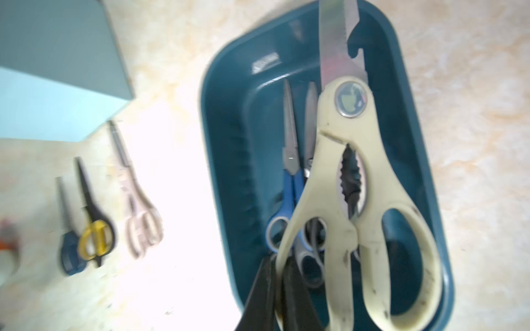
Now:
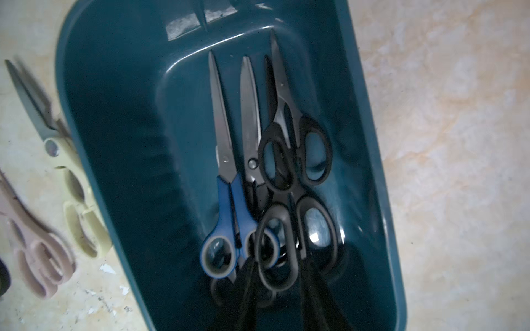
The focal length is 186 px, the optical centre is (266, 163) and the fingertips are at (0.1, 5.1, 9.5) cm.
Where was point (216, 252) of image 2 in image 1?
[277, 233]
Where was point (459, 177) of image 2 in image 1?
[512, 186]
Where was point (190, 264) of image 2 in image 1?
[255, 240]
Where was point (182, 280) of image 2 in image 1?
[250, 250]
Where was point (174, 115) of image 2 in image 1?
[253, 124]
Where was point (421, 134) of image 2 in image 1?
[468, 145]
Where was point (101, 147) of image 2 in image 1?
[214, 138]
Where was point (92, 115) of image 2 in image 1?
[212, 117]
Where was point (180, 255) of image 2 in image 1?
[249, 229]
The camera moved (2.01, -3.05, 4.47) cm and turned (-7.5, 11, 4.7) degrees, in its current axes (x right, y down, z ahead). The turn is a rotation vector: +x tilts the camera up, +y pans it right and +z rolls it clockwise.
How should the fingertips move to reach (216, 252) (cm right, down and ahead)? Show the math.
Match in image 1: (277, 233)
Lens distortion: small
Without the rotation = (277, 233) rotated by (7.5, -11, -4.7) degrees = (246, 207)
Shift in y = 207 - 252 = -45 px
Pixels from centre = 207 - 163 = 44 px
Depth = (focal length * move down - pixels from centre * move ahead) / shift = (186 * (-3.05) - 44 * 4.47) / (-45) = (-567.3 - 196.68) / (-45) = -763.98 / (-45) = 17.0 cm
Right of the camera ~ -4.6 cm
Down from the camera ~ 7.6 cm
Offset = (right, down, depth) - fingertips = (-4.6, 7.6, 17.0) - (0.1, 5.1, 9.5) = (-4.7, 2.5, 7.5) cm
Between the fingers? no
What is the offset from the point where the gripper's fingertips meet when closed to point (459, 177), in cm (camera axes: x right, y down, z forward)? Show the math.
Match in image 1: (512, 186)
Lens distortion: small
Without the rotation = (512, 186) rotated by (7.5, -11, -4.7) degrees = (433, 144)
Shift in y = 144 - 177 = -33 px
Pixels from centre = 144 - 163 = -19 px
Depth = (focal length * move down - pixels from centre * move ahead) / shift = (186 * (-3.05) - (-19) * 4.47) / (-33) = (-567.3 - (-84.93)) / (-33) = -482.37 / (-33) = 14.6 cm
Right of the camera = (x - centre x) * depth / focal length = (459 - 266) * 14.6 / 186 = 15.1 cm
Down from the camera = (y - centre y) * depth / focal length = (177 - 163) * 14.6 / 186 = 1.1 cm
Offset = (right, down, depth) - fingertips = (15.1, 1.1, 14.6) - (0.1, 5.1, 9.5) = (15.0, -4.0, 5.1) cm
Between the fingers? no
